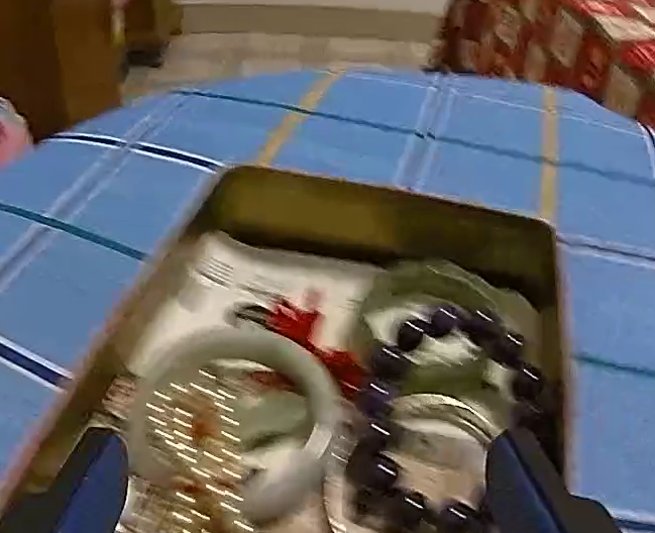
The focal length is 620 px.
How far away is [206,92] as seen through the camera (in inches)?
15.62

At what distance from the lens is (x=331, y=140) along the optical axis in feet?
1.181

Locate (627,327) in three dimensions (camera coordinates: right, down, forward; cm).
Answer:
(13.9, 2.8, 26.4)

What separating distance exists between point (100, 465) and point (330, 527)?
0.109m

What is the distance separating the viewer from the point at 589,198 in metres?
0.334

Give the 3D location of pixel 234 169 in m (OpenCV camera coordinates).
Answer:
(-0.040, -0.042, 0.264)

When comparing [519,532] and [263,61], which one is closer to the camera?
[519,532]

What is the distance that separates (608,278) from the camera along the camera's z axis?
287mm

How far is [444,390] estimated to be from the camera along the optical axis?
8.83 inches

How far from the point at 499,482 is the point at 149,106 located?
33.8cm

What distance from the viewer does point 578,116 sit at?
410 mm

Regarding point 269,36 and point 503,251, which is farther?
point 269,36

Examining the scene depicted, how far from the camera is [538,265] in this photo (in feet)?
0.829

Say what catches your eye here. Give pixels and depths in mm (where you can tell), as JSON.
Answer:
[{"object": "pale jade bangle", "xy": [289, 468]}, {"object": "open tin", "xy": [390, 196], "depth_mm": 259}, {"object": "purple bead bracelet", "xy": [400, 489]}, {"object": "pearl necklace", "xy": [198, 489]}]

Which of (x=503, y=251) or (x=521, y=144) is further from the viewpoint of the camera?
(x=521, y=144)

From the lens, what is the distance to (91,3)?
113.7cm

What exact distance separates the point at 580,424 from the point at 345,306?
109 millimetres

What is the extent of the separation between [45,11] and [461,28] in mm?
934
